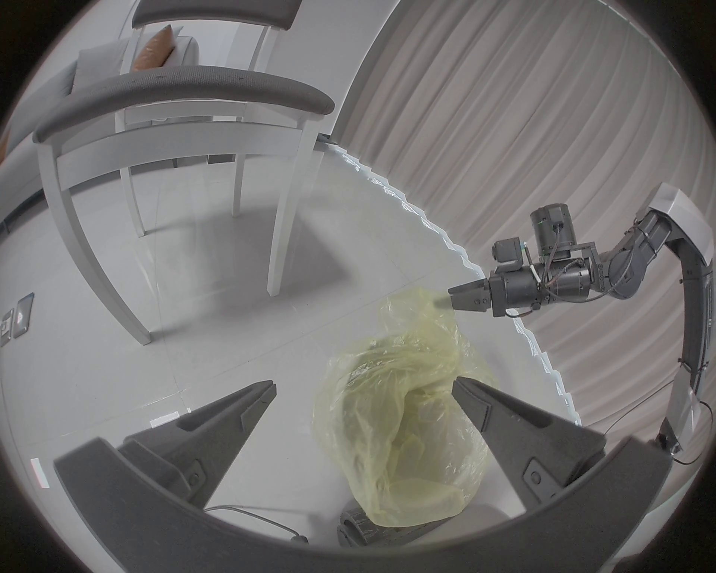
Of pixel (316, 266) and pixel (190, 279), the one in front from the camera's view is pixel (190, 279).
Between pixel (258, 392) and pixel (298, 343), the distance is 39.1 cm.
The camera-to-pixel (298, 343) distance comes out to 44.4 cm.
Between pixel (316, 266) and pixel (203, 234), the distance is 38.7 cm.
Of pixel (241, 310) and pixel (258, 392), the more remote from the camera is pixel (241, 310).
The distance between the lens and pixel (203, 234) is 50.2 cm.
